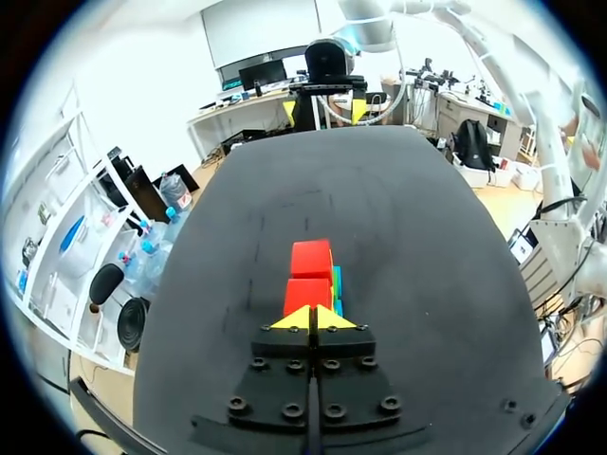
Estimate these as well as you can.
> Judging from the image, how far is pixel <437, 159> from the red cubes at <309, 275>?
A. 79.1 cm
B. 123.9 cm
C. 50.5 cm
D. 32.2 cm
C. 50.5 cm
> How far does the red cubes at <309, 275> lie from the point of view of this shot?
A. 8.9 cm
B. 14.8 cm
B. 14.8 cm
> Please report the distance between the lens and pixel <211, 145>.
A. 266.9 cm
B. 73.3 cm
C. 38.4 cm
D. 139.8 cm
A. 266.9 cm
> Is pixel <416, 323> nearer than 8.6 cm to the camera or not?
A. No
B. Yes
A. No
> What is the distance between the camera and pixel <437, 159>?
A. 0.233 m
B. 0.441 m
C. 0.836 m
B. 0.441 m
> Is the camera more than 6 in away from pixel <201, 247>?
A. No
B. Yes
B. Yes
